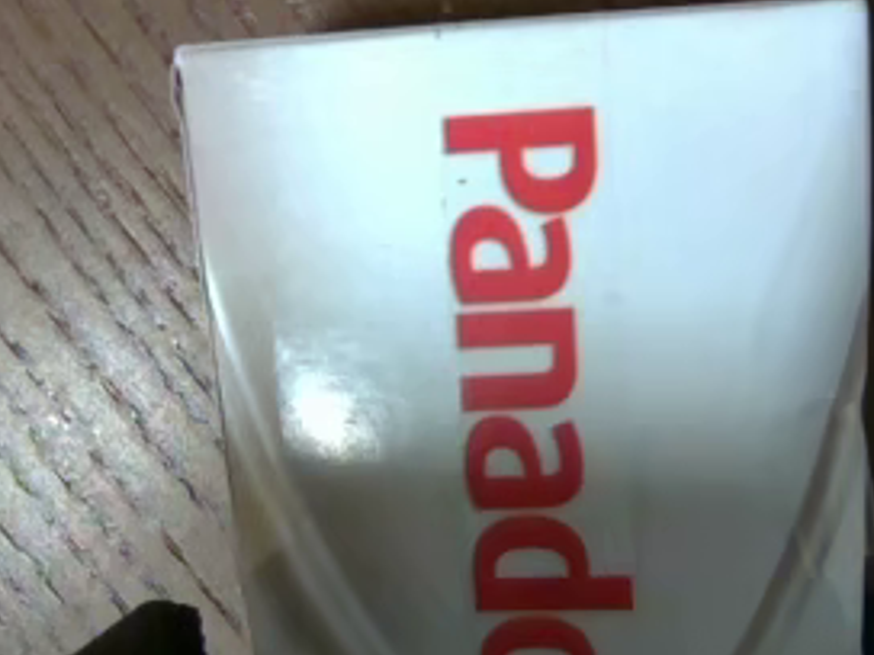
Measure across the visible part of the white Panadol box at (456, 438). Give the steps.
Physical span ≈ 4.8 cm
Edge pixels: (225, 444), (861, 429)
Span in pixels = sqrt((861 - 225)^2 + (444 - 429)^2) = 636 px
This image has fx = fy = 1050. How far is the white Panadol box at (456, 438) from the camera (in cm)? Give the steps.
Depth = focal length * physical span / span in pixels = 1050 * 4.8 / 636 = 7.9 cm
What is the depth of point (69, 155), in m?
0.104
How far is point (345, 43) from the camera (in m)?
0.076
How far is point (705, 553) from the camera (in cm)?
7.5
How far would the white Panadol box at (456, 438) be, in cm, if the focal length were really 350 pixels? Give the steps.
Depth = focal length * physical span / span in pixels = 350 * 4.8 / 636 = 2.6 cm
